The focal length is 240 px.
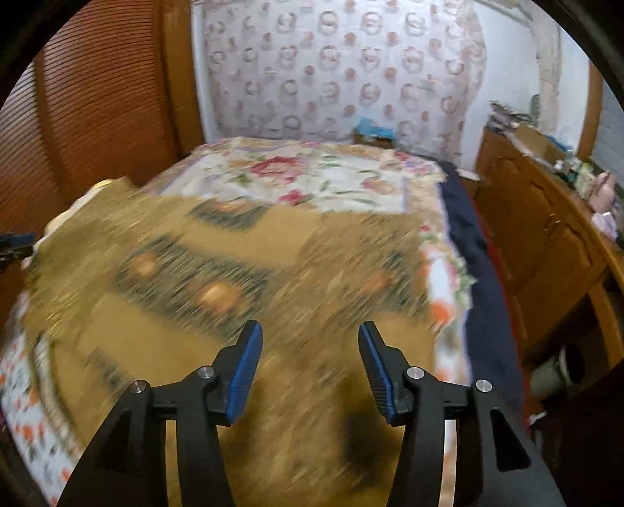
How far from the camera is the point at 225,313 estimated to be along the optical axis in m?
0.160

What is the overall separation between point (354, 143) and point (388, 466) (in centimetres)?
180.8

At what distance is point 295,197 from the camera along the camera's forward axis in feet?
2.664

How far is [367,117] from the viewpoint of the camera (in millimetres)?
1583

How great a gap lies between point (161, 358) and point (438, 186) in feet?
3.663

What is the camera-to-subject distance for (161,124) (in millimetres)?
940

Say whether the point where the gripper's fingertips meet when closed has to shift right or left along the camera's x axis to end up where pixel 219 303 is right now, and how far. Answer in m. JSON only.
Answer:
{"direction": "left", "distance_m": 0.068}

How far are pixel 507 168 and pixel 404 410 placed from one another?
170.8 cm

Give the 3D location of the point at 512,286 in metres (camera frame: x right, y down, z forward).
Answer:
(1.111, 0.115, 0.990)

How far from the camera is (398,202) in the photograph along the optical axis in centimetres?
81.6

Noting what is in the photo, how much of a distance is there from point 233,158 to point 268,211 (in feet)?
3.448

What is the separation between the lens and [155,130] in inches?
36.07

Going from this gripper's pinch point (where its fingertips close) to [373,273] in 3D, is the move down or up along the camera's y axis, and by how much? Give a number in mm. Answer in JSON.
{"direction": "up", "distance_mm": 31}

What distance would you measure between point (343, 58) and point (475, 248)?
1626mm

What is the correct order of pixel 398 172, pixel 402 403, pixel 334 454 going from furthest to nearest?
pixel 398 172 → pixel 334 454 → pixel 402 403

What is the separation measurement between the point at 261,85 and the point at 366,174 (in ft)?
4.531

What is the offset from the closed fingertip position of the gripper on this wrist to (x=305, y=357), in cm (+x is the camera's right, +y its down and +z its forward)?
(-0.5, 1.8, 0.8)

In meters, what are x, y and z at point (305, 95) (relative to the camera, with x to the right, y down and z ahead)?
(-0.052, -1.328, 1.557)

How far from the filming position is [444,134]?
4.774ft

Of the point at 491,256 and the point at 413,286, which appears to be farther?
the point at 491,256

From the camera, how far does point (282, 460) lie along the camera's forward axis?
0.312 ft

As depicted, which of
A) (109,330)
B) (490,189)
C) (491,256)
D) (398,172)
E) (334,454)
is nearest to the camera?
(334,454)

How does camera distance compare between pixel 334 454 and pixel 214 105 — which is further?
pixel 214 105

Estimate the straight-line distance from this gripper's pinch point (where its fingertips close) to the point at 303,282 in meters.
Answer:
0.052

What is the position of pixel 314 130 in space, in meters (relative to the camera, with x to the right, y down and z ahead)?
(0.022, -1.101, 1.758)

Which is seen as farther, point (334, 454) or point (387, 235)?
point (387, 235)

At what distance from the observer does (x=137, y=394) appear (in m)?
0.056
